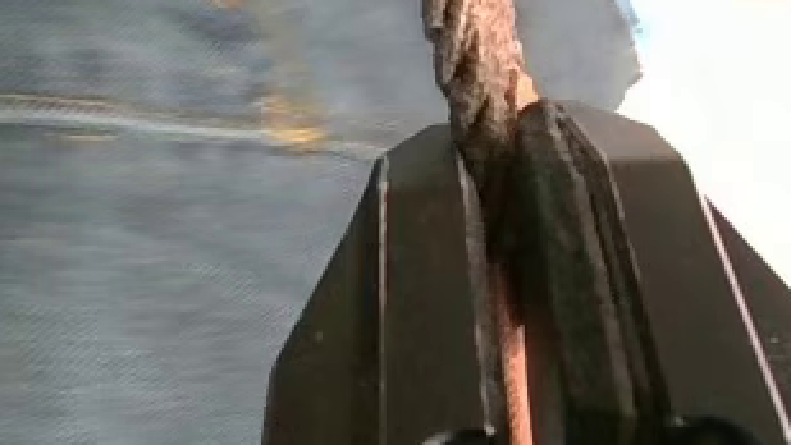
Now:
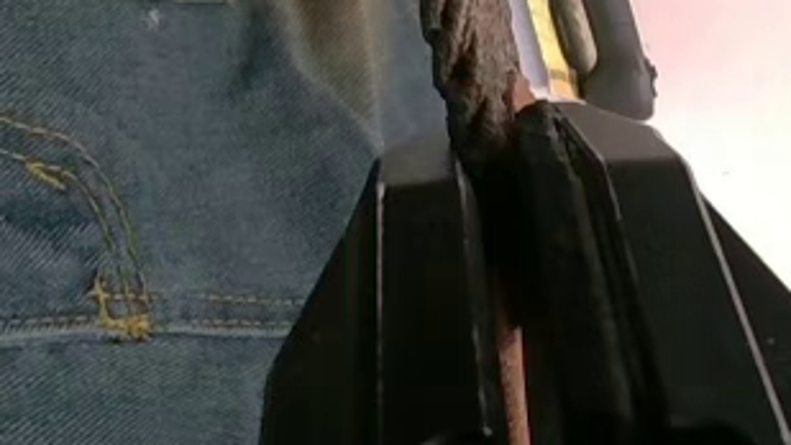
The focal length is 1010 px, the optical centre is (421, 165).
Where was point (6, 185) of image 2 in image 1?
out of view
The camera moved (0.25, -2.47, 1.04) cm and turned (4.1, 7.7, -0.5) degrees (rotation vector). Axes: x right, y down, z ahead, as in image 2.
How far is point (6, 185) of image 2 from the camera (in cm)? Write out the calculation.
Match in image 1: out of view, so can't triangulate
Estimated depth ≈ 19.6 cm
